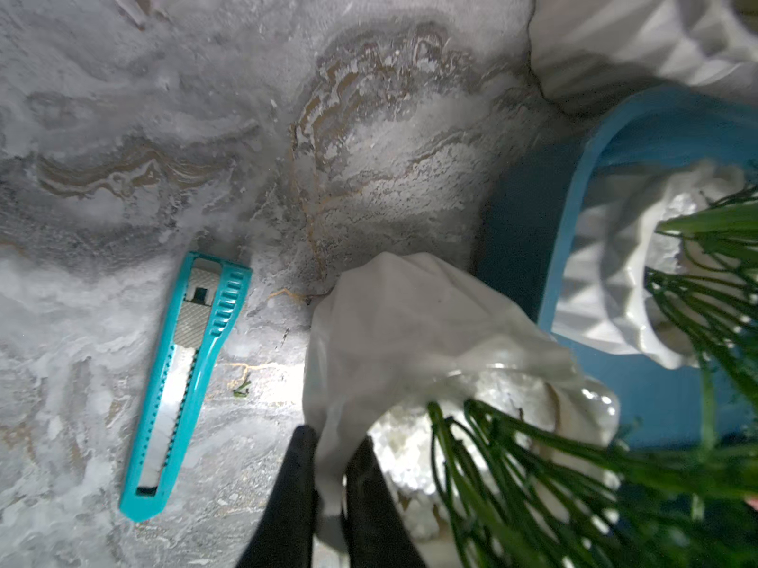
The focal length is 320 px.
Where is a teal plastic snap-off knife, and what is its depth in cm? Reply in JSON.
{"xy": [213, 280], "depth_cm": 15.4}
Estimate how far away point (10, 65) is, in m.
0.136
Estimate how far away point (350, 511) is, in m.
0.063
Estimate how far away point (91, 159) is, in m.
0.148
